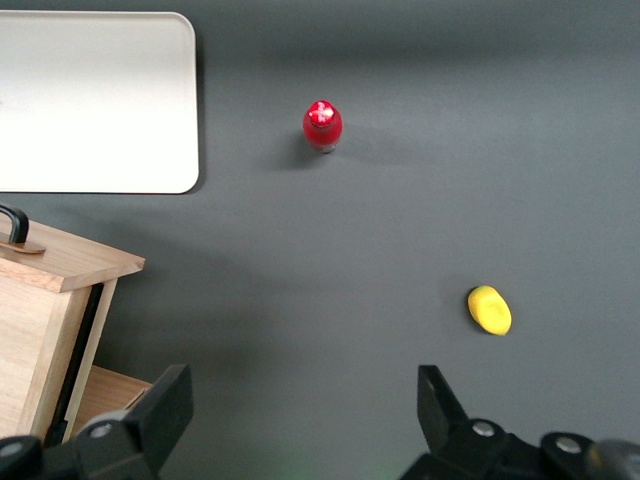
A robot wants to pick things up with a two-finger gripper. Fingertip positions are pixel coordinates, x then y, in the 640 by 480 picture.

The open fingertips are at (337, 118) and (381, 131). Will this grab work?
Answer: No

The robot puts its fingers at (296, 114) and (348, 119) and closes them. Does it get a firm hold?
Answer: Yes

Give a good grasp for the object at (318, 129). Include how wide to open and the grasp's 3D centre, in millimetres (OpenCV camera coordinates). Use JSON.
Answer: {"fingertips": [[297, 122], [347, 123]], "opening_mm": 60, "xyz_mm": [-3, -140, 458]}

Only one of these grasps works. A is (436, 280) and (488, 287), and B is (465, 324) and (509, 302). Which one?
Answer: B

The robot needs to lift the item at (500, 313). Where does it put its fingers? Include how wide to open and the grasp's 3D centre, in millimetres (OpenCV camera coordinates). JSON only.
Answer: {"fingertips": [[467, 320], [504, 296]], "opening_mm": 72, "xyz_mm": [264, 112, 631]}

